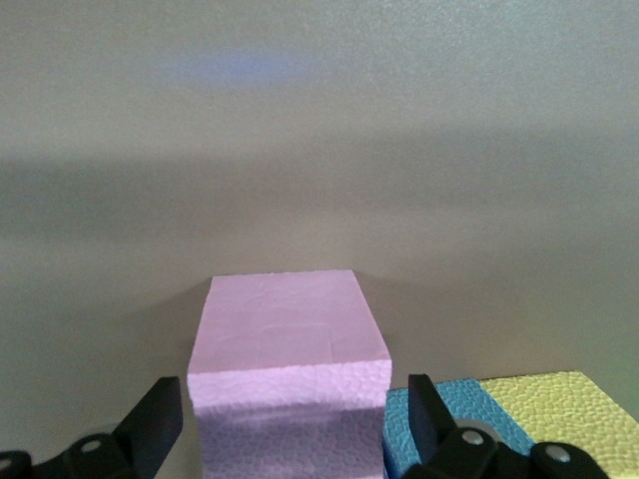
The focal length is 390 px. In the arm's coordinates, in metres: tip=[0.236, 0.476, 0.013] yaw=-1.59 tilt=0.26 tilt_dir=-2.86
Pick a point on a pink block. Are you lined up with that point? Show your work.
Pink block: at (290, 366)
Spot straight below the gripper: (296, 381)
Offset right in the picture ≈ -0.002 m
Offset up in the picture ≈ 0.041 m
Picture right, in the arm's axes = (cos(yaw), sin(yaw)) = (cos(-1.59), sin(-1.59)) = (-0.019, -1.000)
Picture up, in the arm's axes = (-sin(yaw), cos(yaw)) = (1.000, -0.019)
Move = offset right * picture right + offset up * picture up = -0.002 * (-0.019, -1.000) + 0.041 * (1.000, -0.019) = (0.041, 0.001) m
Goal = tip + move = (0.236, 0.476) + (0.041, 0.001) = (0.277, 0.477) m
Length of the move = sqrt(0.041^2 + 0.001^2) = 0.041 m
Lined up (within 0.02 m)? 0.041 >= 0.02, so no
